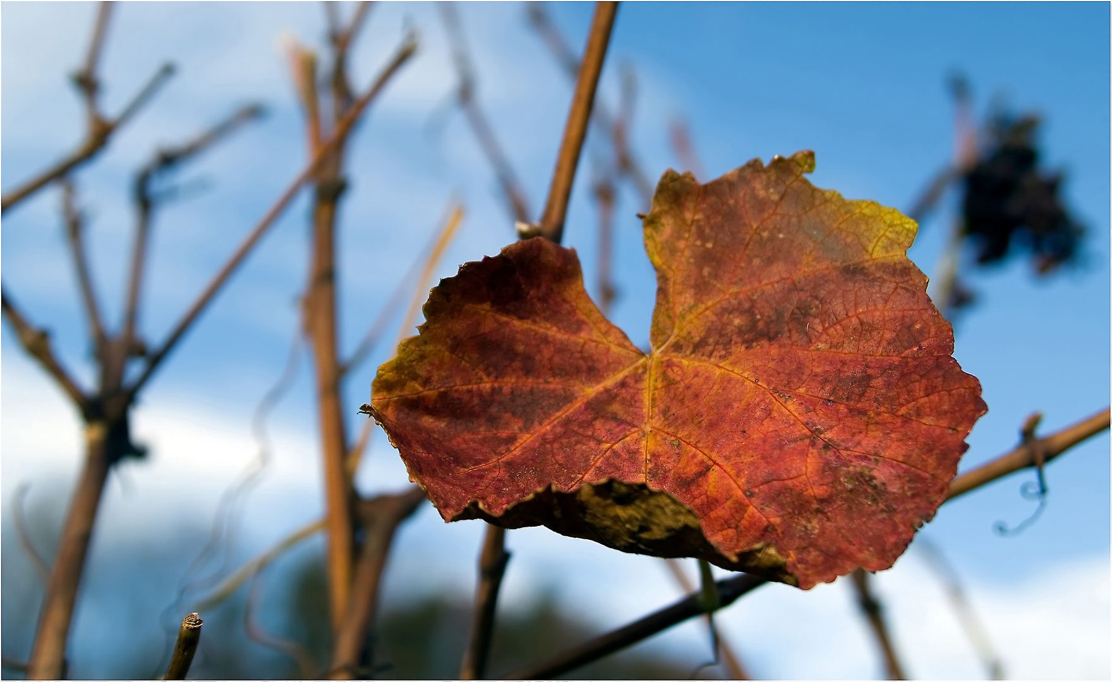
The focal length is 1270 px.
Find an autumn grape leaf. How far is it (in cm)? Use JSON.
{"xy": [718, 396], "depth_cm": 23.3}
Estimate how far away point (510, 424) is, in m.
0.233
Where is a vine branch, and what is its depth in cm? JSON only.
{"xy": [275, 212], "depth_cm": 39.9}
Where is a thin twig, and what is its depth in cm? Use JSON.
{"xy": [549, 230], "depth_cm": 27.4}
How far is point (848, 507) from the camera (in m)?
0.219
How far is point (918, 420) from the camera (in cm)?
22.2
